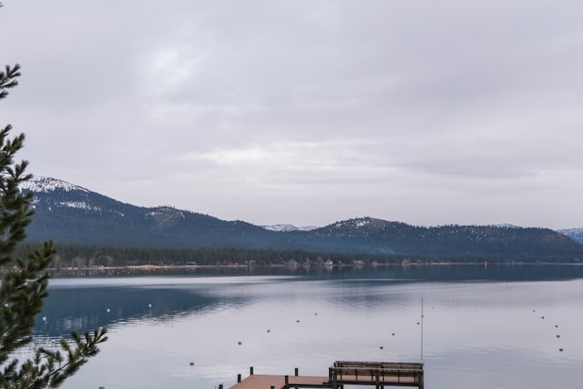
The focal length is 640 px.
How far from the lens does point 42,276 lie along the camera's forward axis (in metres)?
17.0

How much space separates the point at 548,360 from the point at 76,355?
2486 inches

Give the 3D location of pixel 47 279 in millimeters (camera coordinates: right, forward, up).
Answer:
(-6556, 17562, -2275)

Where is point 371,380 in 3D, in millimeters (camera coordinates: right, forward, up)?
(6261, 50196, -14487)

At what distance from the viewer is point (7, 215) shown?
55.3 feet

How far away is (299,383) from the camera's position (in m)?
50.6

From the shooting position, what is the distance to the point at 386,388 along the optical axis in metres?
56.7

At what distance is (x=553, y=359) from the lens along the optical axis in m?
69.3

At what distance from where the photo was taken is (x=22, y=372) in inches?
667

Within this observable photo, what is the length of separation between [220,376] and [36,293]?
47675 millimetres

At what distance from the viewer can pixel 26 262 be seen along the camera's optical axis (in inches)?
656

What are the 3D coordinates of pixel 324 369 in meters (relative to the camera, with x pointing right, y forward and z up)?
(3.34, 63.35, -17.22)

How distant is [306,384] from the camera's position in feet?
165

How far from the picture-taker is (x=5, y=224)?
55.1 ft
